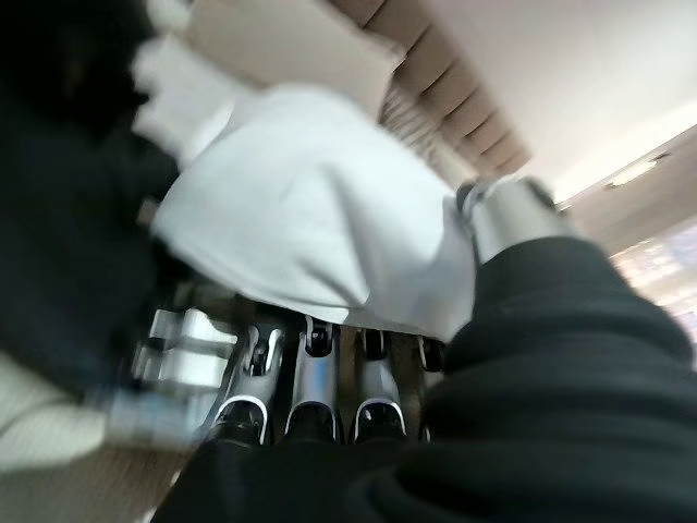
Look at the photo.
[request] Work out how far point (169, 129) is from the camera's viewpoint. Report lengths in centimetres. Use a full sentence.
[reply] The estimated depth of point (169, 129) from the camera is 56.6 cm.
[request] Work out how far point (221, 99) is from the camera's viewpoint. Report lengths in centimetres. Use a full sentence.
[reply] The estimated depth of point (221, 99) from the camera is 68.4 cm.
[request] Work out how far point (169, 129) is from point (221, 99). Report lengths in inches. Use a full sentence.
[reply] The distance from point (169, 129) to point (221, 99) is 6.5 in.
